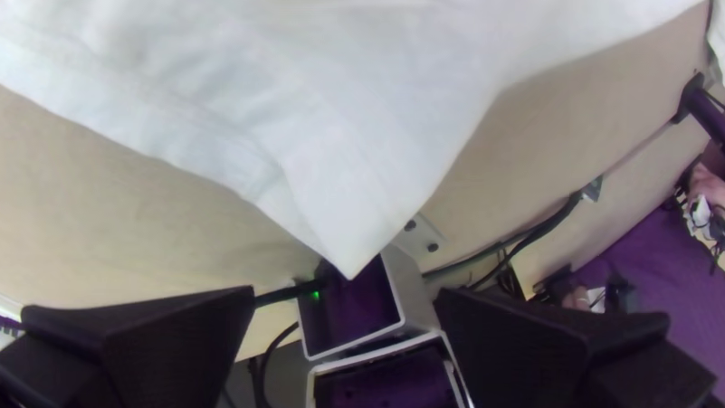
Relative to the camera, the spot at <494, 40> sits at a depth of 10.0 centimeters.
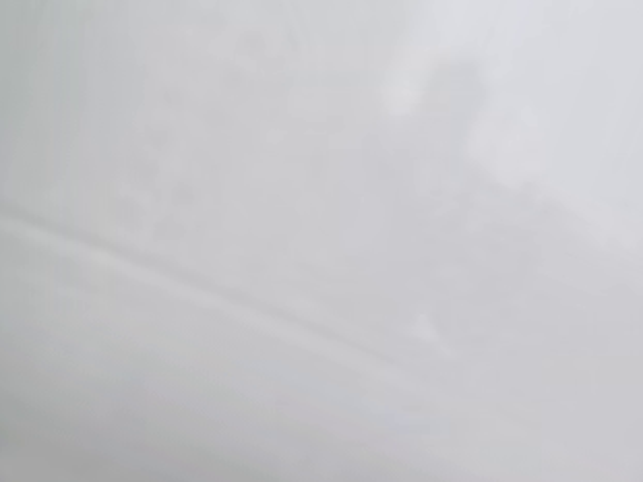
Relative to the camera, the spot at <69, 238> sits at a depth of 38.0 centimeters.
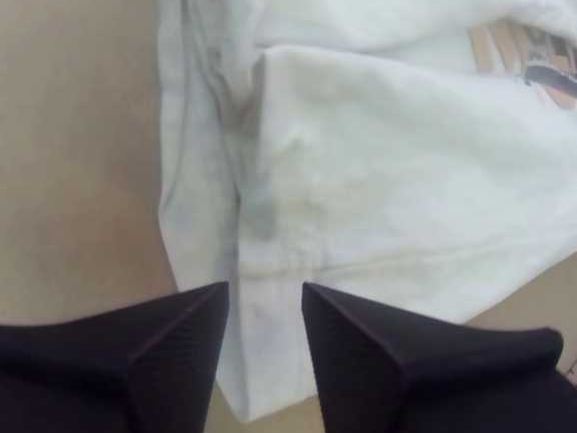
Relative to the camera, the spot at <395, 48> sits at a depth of 13.6 centimeters.
